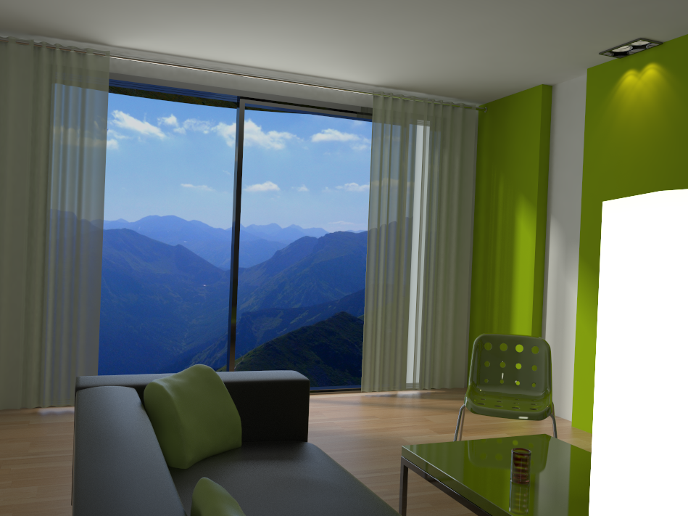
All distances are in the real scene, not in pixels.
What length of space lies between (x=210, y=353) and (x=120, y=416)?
935 cm

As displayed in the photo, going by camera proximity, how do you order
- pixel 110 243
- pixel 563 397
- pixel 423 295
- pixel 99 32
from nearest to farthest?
pixel 99 32 < pixel 563 397 < pixel 423 295 < pixel 110 243

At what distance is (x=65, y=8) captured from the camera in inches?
155

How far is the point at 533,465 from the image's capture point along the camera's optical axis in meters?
2.71

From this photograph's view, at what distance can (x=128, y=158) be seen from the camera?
35.1 feet

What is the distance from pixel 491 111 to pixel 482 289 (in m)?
1.62

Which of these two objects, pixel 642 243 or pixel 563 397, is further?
pixel 563 397

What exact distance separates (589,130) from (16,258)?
13.7 ft

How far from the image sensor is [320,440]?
4.14 m

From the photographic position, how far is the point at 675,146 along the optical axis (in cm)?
401

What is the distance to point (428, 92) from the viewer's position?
5.61 meters

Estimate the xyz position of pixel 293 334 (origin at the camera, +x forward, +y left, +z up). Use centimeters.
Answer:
(1157, 91, -138)

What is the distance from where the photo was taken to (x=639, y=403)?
1.11 feet

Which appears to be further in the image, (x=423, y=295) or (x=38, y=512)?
(x=423, y=295)

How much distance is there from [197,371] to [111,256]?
8557mm

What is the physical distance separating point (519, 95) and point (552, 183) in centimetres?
85

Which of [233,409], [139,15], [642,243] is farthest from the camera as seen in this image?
[139,15]

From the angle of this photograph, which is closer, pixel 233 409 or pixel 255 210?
pixel 233 409

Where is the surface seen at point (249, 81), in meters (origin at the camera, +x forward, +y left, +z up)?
(5.19, 0.76, 1.42)

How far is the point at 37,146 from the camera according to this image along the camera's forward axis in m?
4.50

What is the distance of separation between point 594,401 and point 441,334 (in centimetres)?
544

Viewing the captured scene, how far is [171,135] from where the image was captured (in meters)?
11.0

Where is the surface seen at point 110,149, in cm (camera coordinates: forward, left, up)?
(1056, 384, 178)
